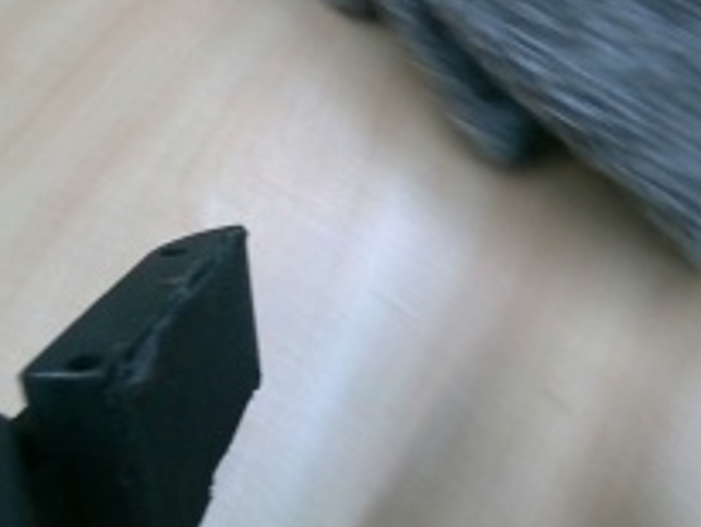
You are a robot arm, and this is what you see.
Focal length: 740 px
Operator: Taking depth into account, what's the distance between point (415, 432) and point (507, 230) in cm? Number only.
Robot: 4.9
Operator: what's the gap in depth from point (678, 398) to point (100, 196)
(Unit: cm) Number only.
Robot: 4.0
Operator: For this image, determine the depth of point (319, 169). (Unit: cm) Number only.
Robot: 16.7
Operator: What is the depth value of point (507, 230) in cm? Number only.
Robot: 15.4
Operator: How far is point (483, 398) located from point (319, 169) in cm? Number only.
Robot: 6.4
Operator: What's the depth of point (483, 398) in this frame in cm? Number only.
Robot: 13.3
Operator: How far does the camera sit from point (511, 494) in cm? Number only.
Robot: 12.3
